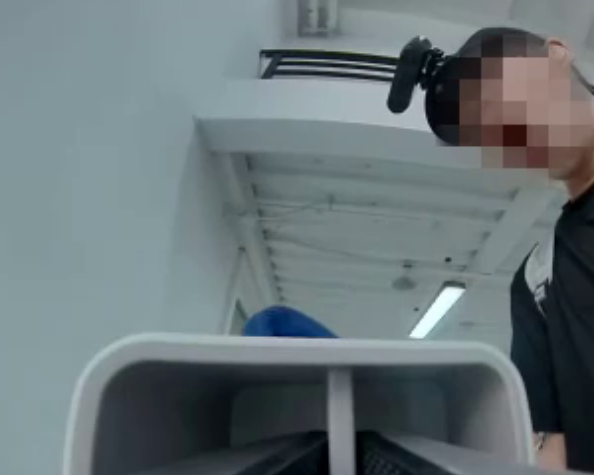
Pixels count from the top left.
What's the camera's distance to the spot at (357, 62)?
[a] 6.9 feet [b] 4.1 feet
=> a
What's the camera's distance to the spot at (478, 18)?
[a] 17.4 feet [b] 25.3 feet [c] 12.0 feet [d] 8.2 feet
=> d
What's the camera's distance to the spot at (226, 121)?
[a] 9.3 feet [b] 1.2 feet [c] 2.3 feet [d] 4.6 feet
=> d
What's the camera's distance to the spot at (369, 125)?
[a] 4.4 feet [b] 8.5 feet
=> a
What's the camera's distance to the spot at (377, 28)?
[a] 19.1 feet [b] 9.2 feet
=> b
